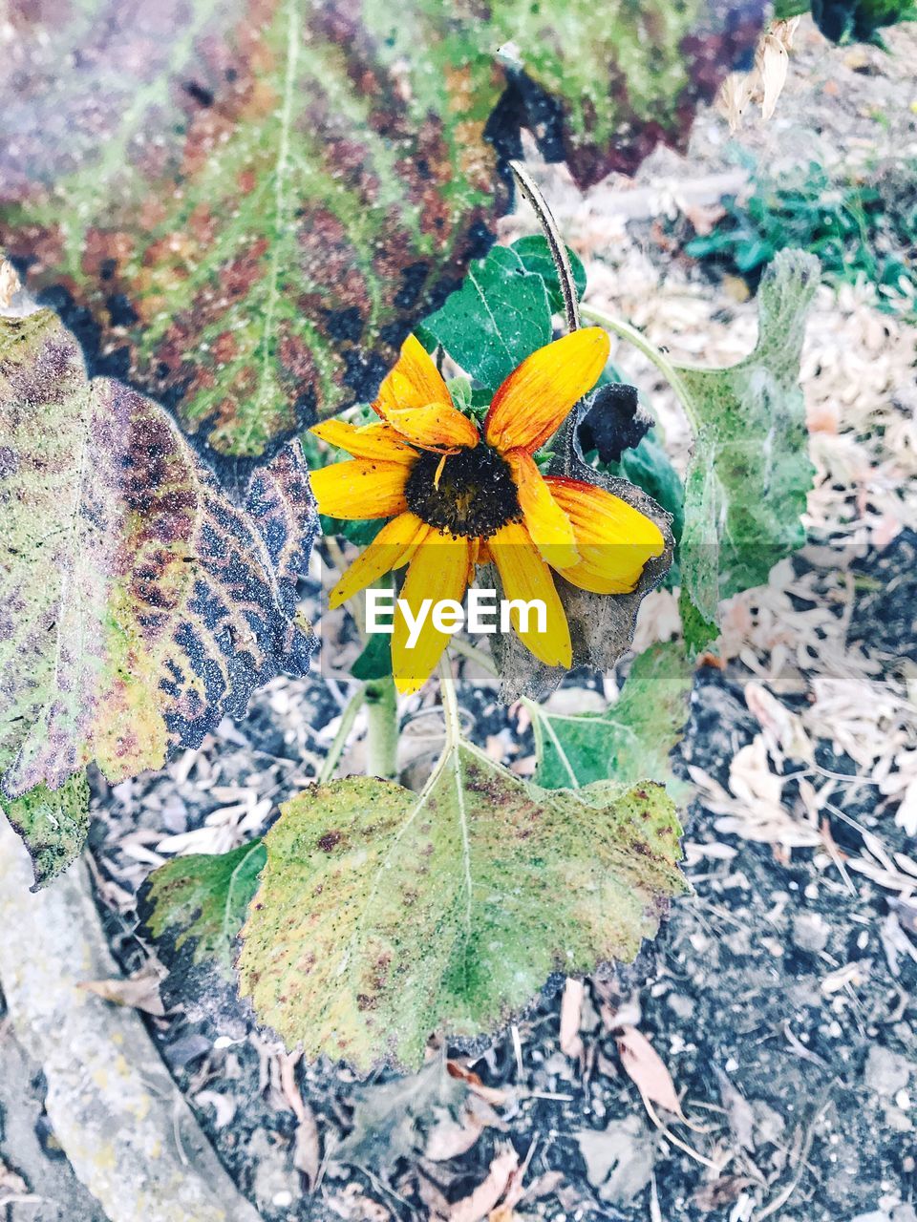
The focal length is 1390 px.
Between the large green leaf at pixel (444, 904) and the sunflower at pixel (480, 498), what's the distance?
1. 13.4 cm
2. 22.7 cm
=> 1. 13.4 cm
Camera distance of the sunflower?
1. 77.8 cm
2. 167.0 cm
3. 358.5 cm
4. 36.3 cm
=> 4. 36.3 cm
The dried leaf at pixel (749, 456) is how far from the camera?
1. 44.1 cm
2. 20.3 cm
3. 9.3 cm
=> 1. 44.1 cm
